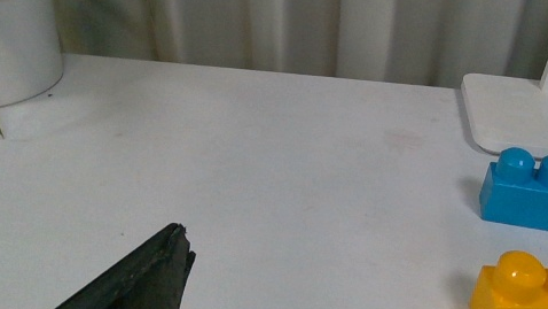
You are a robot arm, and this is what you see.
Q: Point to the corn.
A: Not in the image
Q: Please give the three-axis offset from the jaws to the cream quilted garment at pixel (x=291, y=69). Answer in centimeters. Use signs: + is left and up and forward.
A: Cream quilted garment not visible
Q: The yellow block: how far in front of the fingers, along the direction the hand points in centimeters?
A: 10.8
